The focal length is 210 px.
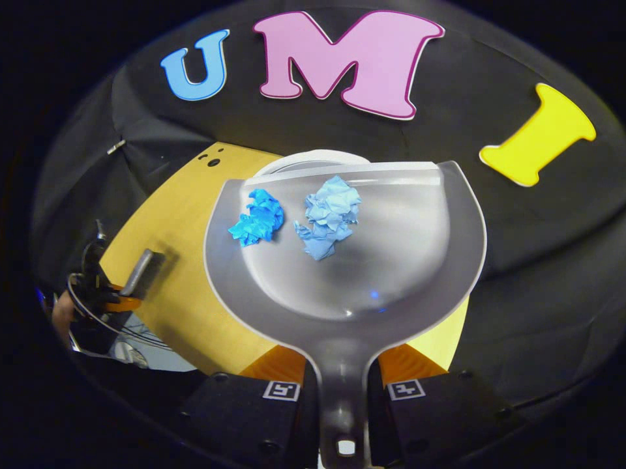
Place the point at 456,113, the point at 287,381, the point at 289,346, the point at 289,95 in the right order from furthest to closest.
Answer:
the point at 289,95, the point at 456,113, the point at 289,346, the point at 287,381

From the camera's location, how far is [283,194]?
0.171 metres

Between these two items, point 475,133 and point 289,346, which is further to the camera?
point 475,133

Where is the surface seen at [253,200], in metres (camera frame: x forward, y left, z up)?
(0.175, 0.052, 0.034)

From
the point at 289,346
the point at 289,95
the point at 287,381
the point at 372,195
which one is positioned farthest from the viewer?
the point at 289,95

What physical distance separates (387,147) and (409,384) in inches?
19.36

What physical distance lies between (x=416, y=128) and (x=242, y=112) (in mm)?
465

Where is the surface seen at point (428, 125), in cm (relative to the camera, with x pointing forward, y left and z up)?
(30.7, -21.6, 24.6)

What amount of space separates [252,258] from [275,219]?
39 mm

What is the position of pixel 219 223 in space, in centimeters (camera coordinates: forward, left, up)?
(15.9, 7.7, 1.1)

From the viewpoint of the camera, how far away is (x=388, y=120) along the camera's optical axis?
0.345 metres

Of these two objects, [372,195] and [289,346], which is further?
[372,195]

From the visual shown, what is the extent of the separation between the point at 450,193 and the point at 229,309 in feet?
0.600

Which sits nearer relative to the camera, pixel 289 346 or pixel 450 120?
pixel 289 346

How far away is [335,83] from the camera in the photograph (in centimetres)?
30.1

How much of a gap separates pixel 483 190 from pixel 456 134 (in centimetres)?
18.5

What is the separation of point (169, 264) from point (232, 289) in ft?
1.502

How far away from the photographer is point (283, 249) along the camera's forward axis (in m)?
0.158

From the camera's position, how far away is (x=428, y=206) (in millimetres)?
142

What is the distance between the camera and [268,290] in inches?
5.76

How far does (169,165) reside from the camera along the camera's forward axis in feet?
2.200

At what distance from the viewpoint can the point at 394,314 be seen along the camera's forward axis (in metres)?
0.117

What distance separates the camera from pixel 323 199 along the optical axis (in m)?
0.159
